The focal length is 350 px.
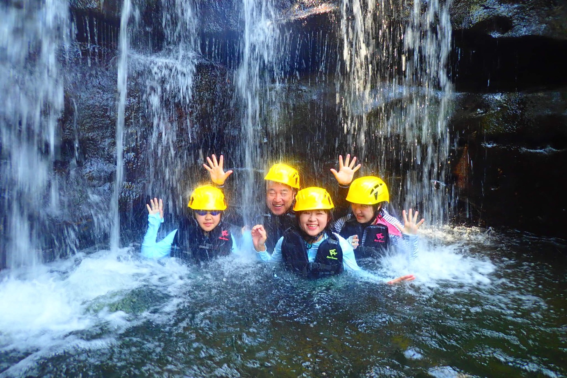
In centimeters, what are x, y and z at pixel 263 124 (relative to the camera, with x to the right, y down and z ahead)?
(-42, -134, 732)

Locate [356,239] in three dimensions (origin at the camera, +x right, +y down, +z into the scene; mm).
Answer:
(1018, 701, 4902)

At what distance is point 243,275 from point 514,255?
3.93m

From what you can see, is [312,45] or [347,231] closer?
[347,231]

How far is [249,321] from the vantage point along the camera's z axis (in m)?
3.22

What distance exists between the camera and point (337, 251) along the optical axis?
4.09 meters

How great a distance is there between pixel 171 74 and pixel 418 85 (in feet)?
15.4

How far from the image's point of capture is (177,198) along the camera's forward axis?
6.73m

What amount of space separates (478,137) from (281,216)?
4.17 metres

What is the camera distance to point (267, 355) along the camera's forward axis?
269 cm

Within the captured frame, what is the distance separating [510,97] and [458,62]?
1.12m

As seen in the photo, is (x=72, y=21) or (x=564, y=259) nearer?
(x=564, y=259)

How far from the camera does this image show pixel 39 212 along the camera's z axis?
5.32 metres

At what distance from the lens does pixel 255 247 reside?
4.48 m

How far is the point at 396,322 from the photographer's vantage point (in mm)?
3174

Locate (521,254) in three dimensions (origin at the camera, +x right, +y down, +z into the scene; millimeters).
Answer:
(3492, 962, 5152)

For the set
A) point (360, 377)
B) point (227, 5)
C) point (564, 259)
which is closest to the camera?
point (360, 377)

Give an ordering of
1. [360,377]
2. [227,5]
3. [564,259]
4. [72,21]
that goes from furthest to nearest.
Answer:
[227,5] → [72,21] → [564,259] → [360,377]

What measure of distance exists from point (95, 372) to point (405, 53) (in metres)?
6.84

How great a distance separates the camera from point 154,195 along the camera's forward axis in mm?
6504

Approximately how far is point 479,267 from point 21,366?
4.97 meters

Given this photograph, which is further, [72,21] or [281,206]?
[72,21]

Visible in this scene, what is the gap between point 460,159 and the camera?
6742 millimetres
